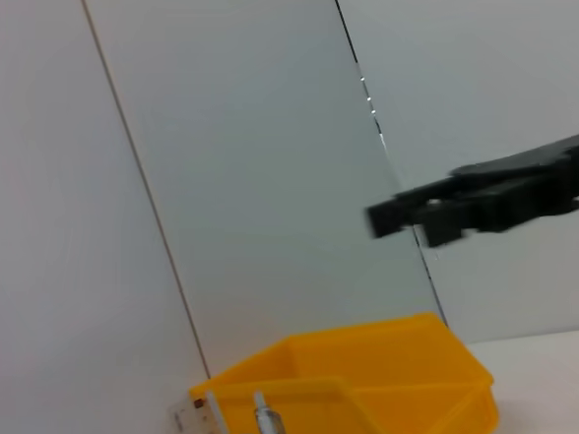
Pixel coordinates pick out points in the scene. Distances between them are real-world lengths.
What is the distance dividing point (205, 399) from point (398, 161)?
0.433m

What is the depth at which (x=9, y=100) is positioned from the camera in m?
0.478

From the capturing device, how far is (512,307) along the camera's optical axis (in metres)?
0.746

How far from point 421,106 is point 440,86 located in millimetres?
35

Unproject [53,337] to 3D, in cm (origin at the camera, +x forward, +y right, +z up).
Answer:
(45.7, -17.9, -9.1)

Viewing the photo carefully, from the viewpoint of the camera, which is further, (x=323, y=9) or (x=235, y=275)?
(x=323, y=9)

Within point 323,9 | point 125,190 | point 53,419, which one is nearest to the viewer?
point 53,419

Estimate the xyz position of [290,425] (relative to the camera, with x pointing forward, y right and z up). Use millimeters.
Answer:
(452, 1, -156)

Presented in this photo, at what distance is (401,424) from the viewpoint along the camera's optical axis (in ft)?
1.709

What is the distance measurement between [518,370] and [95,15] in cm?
54.1

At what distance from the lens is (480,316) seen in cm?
77.6

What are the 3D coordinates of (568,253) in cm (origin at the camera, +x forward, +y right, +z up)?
(69.0, 31.6, -4.1)

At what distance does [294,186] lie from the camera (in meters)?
0.678

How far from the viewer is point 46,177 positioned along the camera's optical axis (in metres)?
0.483

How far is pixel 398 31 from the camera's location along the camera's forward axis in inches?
30.36

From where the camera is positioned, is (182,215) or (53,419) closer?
(53,419)

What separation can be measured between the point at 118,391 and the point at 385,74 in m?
0.524

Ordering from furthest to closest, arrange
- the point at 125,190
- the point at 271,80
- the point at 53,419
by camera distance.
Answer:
the point at 271,80
the point at 125,190
the point at 53,419

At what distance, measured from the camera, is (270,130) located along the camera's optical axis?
0.673m

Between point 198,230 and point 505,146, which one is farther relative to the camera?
point 505,146

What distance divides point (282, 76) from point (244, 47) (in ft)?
0.190

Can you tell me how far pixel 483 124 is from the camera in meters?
0.724

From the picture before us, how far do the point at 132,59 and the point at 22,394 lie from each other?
1.022 ft
